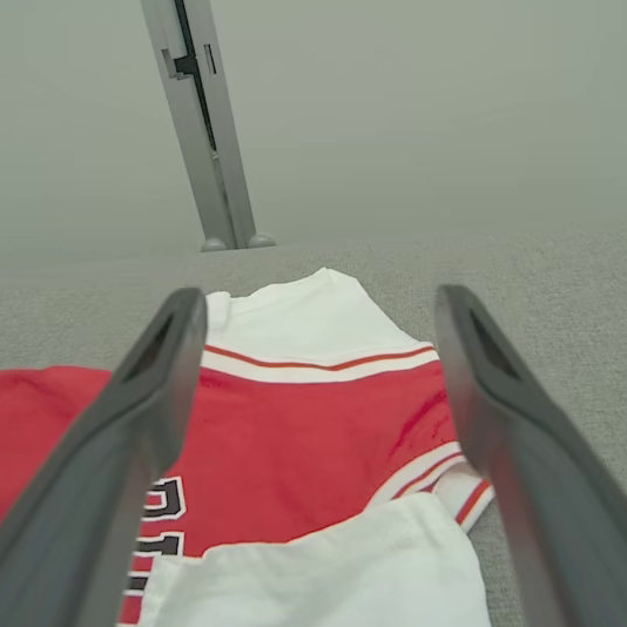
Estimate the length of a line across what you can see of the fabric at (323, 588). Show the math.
Physical size ≈ 12.2 cm
Edge pixels: (148, 588), (483, 588)
Apparent size = 483 - 148 = 335 px
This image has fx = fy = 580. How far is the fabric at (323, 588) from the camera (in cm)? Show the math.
Depth = focal length · physical size / apparent size = 580 · 12.2 / 335 = 21.1 cm
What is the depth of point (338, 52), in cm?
69.0
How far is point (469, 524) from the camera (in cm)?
23.8
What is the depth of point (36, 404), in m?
0.324
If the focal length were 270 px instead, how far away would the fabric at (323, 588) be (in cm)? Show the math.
Depth = focal length · physical size / apparent size = 270 · 12.2 / 335 = 9.8 cm
